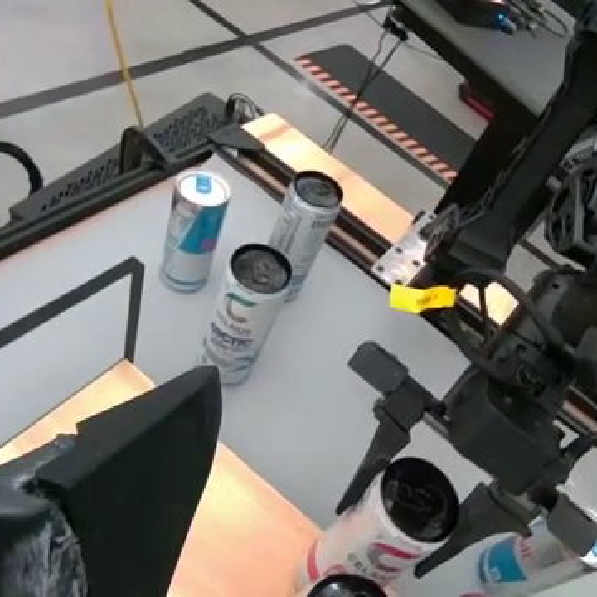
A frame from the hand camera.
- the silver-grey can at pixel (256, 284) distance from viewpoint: 17.6 in.
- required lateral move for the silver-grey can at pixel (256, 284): Left.
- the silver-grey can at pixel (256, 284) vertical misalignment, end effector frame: 3.2 in down.
